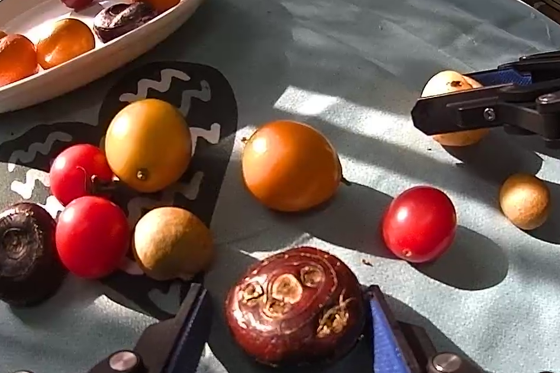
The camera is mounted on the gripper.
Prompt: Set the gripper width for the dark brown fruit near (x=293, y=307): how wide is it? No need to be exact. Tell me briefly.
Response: Looks like 0.04 meters.

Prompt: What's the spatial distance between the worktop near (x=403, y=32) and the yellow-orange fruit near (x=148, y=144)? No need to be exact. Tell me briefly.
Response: Around 0.21 meters.

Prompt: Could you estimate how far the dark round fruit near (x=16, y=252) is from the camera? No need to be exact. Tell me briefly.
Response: The dark round fruit near (x=16, y=252) sits about 0.11 meters away.

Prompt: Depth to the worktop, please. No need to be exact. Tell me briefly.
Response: I'd estimate 0.24 meters.

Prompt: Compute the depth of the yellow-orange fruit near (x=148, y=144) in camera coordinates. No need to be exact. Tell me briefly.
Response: That's 0.13 meters.

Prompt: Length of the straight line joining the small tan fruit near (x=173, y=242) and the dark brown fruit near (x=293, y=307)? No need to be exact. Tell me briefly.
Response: About 0.05 meters apart.

